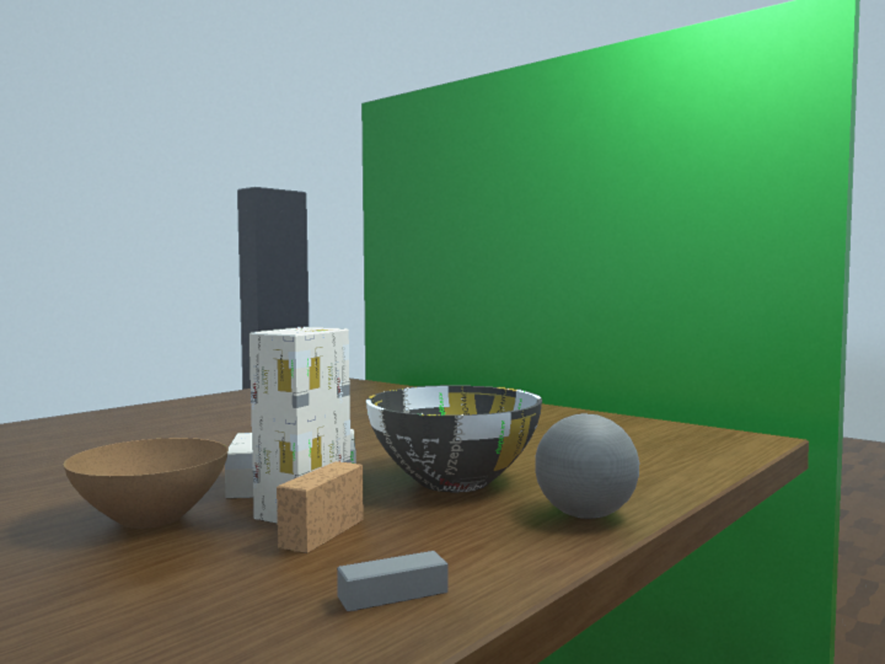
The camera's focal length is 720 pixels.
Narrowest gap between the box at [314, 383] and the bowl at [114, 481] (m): 0.02
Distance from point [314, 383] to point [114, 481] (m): 0.13
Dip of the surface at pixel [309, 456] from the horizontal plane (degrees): 90
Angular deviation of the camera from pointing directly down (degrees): 85
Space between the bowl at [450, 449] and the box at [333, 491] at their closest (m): 0.04
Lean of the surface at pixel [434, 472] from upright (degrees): 41
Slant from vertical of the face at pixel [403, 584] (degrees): 0
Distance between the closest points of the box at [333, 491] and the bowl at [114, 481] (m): 0.06
